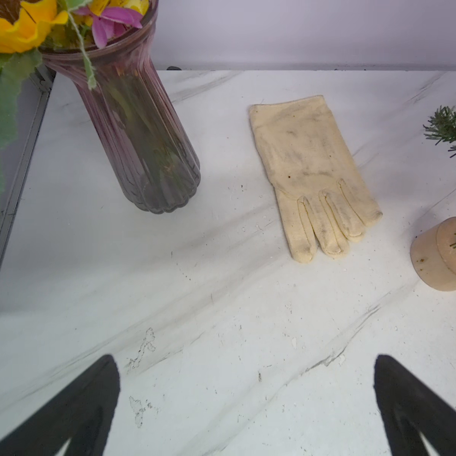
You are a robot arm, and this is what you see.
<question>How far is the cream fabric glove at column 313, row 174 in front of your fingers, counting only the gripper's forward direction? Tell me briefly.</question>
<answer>11.8 inches from the fingertips.</answer>
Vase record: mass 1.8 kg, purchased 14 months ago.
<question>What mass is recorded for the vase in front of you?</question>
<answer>The vase's recorded mass is 1.8 kg.</answer>
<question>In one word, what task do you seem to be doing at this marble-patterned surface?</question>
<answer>Grasping</answer>
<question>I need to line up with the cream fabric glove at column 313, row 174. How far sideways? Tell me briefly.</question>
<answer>About 3.6 inches to the right.</answer>
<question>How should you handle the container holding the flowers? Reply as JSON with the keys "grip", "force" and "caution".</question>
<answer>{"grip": "around the body, keeping it upright", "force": "gentle but secure", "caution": "it may be breakable and top-heavy, so avoid tipping it"}</answer>
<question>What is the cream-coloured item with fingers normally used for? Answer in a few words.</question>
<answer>Protecting a hand</answer>
